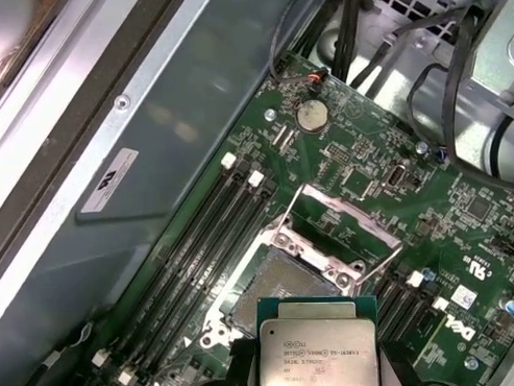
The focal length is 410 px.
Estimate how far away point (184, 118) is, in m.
0.20
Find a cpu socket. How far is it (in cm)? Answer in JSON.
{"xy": [313, 258], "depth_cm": 26.0}
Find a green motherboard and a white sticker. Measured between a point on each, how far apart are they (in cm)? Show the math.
Green motherboard: pixel (476, 236), depth ~ 26.4 cm
White sticker: pixel (112, 181), depth ~ 16.5 cm
Offset in the image plane ~ 19.6 cm
Depth offset = 26.4 - 16.5 = 9.9 cm
Total distance = sqrt(offset in the image plane**2 + depth offset**2) = sqrt(19.6**2 + 9.9**2) = 22.0 cm
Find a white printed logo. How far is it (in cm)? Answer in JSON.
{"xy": [461, 327], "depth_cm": 26.2}
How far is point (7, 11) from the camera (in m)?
0.29
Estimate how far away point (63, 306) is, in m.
0.21
